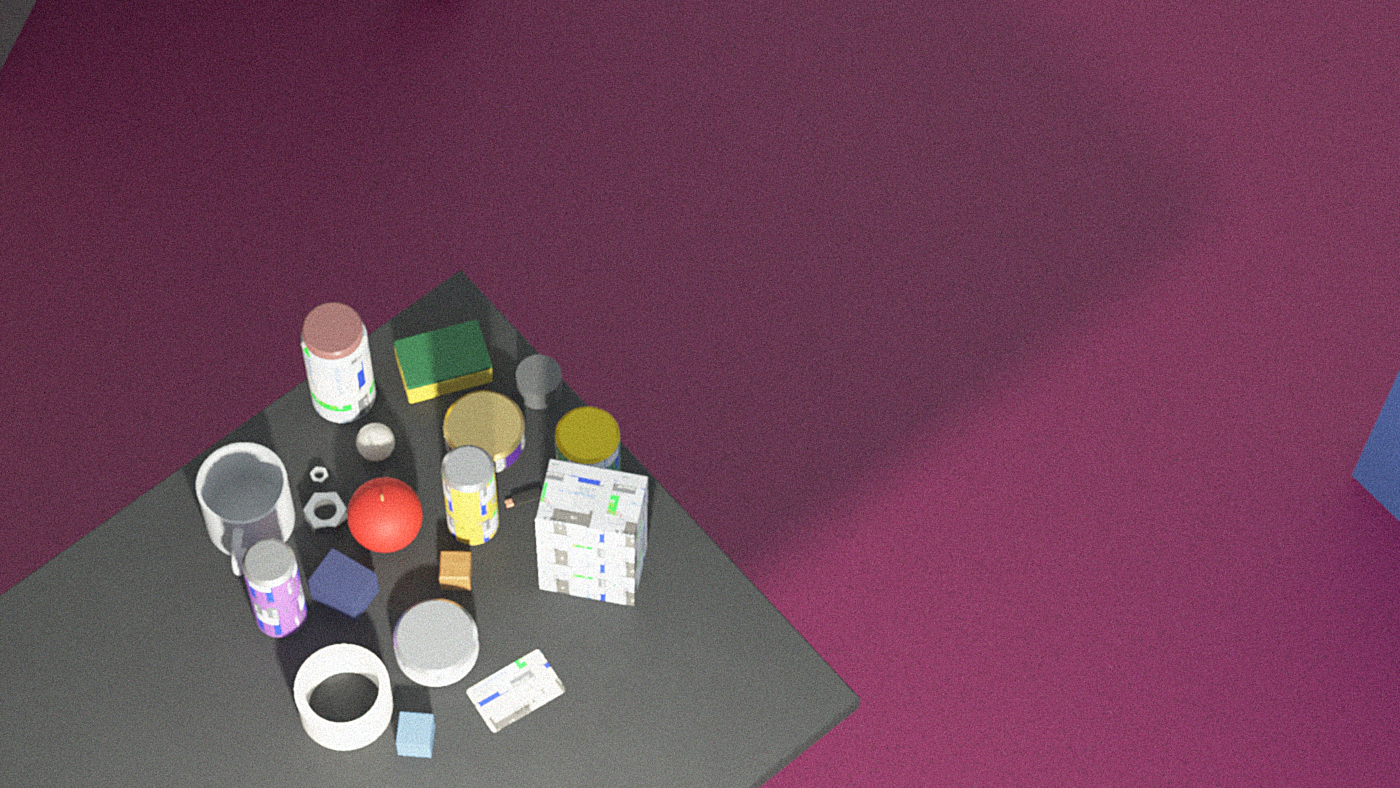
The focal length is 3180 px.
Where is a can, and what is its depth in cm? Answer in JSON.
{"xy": [274, 587], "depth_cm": 313.9}
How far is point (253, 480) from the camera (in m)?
3.329
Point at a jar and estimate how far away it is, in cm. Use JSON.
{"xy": [338, 362], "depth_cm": 324.8}
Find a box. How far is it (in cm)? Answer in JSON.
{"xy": [592, 532], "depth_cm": 313.6}
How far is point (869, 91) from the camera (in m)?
4.623
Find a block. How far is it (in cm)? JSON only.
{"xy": [415, 734], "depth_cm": 317.1}
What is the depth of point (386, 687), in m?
3.177
